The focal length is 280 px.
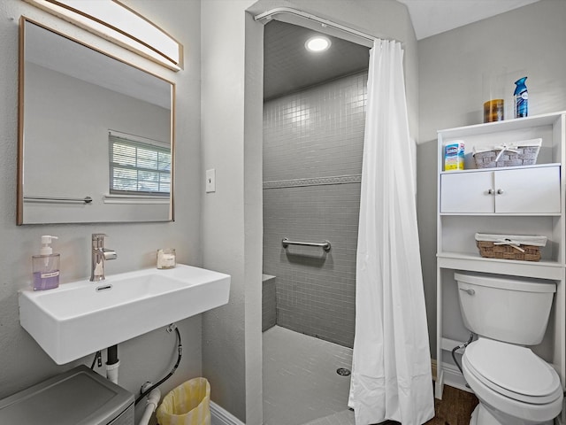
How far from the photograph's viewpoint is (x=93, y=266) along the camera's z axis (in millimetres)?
1089

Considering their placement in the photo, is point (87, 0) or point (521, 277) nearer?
point (87, 0)

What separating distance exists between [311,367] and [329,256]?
876 mm

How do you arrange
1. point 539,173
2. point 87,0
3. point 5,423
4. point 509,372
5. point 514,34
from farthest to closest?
point 514,34
point 539,173
point 509,372
point 87,0
point 5,423

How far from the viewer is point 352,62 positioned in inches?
85.3

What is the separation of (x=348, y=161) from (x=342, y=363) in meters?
1.61

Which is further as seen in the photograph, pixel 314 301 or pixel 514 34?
pixel 314 301

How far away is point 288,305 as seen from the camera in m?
2.72

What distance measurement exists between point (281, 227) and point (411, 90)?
159 centimetres

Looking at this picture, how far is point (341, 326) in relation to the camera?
2.38m

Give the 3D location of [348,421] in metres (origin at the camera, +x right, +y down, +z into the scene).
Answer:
(0.36, 1.15, 1.54)

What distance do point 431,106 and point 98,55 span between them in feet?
6.87

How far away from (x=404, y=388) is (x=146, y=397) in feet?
4.14

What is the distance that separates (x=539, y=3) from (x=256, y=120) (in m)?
1.97

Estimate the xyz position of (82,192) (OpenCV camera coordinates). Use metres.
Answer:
(-0.80, -0.08, 1.12)

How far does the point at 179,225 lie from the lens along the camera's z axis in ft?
4.81

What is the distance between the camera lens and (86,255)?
112 cm

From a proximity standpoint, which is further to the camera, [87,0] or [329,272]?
[329,272]

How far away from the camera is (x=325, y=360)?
218cm

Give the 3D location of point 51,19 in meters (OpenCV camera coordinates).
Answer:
(-0.85, -0.71, 1.03)

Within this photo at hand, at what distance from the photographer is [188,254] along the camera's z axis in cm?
150

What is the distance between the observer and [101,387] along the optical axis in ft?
3.07

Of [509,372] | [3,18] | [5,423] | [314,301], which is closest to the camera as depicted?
[5,423]
